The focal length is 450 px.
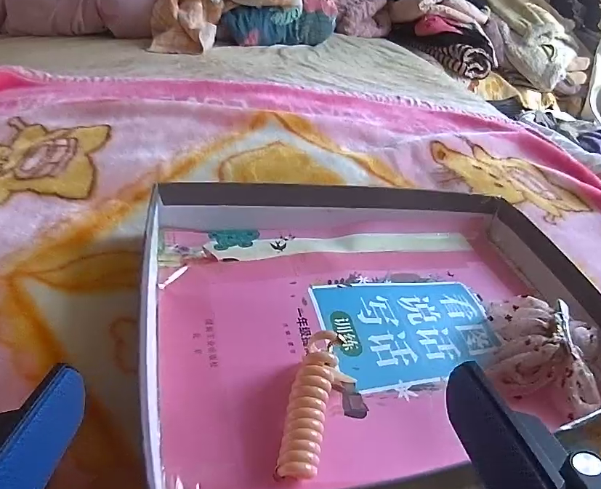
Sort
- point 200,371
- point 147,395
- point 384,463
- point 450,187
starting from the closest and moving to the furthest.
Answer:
1. point 147,395
2. point 384,463
3. point 200,371
4. point 450,187

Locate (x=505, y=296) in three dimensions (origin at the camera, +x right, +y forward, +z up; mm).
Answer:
(157, 316, -39)

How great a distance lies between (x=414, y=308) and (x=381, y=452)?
110mm

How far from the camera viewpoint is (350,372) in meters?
0.233

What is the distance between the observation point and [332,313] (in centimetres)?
26.8

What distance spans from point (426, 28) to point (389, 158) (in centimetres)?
124.6

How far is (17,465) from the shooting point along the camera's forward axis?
6.6cm

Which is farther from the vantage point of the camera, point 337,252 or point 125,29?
point 125,29

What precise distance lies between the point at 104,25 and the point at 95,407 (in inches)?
44.18

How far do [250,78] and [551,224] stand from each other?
0.562 meters

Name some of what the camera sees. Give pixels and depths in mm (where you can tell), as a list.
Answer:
- orange spiral hair tie (307, 416)
- shallow box (551, 257): 324 mm
- pink booklet (264, 336): 247 mm

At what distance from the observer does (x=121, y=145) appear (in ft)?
1.385

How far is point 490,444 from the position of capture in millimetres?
83

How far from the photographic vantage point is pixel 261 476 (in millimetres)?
175

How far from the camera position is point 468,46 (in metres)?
1.417

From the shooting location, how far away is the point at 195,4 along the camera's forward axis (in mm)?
954

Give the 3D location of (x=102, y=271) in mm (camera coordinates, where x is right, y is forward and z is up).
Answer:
(-127, 269, -17)

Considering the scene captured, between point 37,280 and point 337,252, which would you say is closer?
point 37,280
